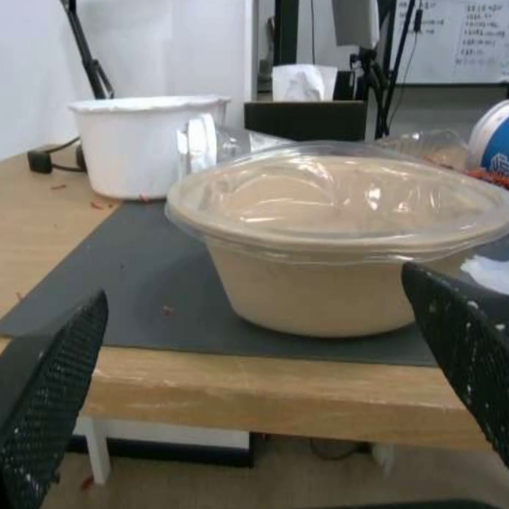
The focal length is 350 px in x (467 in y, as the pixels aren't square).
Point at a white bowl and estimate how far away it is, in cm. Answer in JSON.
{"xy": [311, 236], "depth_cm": 16.8}
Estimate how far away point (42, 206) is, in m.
0.462
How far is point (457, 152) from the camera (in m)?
0.414
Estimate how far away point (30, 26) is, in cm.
76.4
